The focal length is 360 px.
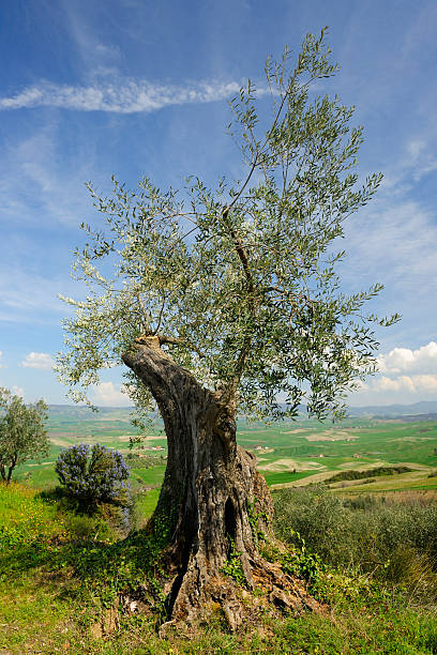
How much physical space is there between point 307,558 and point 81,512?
46.8 feet

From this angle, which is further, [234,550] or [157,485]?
[157,485]

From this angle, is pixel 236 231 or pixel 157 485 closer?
pixel 236 231

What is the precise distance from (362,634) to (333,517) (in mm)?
8626

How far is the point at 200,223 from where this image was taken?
10469 millimetres

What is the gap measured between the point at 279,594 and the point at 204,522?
239 cm

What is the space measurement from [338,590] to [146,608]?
4.91m

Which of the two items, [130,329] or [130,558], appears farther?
[130,329]

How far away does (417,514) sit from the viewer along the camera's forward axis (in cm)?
1680

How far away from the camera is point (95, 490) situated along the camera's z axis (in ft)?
66.4

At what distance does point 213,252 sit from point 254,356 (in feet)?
11.6

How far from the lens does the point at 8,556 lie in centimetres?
1190

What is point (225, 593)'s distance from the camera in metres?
8.43

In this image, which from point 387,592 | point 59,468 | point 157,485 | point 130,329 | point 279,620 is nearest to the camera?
point 279,620

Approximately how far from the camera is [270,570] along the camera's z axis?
944cm

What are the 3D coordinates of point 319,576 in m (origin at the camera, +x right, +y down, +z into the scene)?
(2.72, 6.68, 9.76)

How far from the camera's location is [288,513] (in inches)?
690

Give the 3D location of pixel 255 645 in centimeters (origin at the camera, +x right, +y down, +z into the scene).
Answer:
(72, 617, 704)

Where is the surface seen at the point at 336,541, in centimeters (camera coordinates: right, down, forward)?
(473, 853, 1452)

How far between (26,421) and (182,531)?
27.0 meters

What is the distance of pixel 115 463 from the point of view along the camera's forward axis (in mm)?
21500

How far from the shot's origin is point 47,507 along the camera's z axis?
61.2 ft

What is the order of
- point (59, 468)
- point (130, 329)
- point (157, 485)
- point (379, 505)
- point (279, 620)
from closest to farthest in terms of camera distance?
point (279, 620)
point (130, 329)
point (59, 468)
point (379, 505)
point (157, 485)
